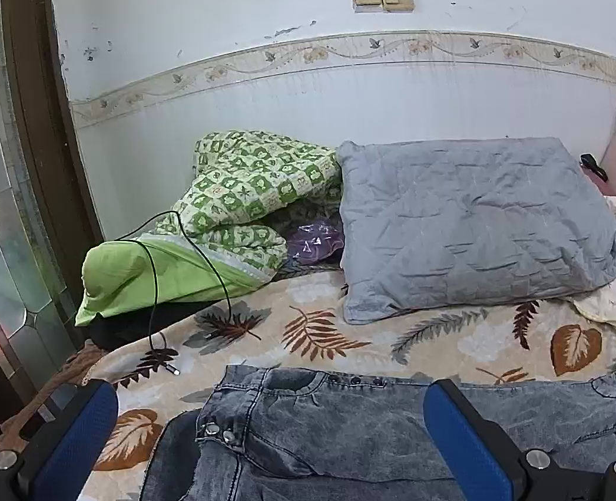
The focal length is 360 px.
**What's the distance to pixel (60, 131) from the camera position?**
95.2 cm

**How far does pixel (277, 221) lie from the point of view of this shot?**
90.6 cm

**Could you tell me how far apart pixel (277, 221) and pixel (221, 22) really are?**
65.5 cm

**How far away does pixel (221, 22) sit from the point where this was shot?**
92.6 cm

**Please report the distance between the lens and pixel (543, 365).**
48.9 cm

